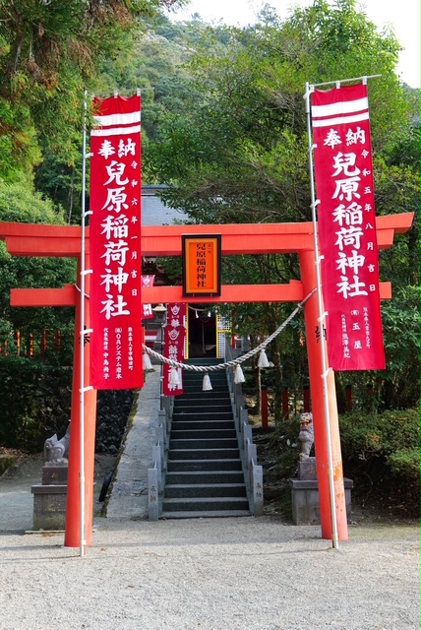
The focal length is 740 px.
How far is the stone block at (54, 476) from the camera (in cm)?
1040.6
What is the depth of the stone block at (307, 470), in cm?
1018.0
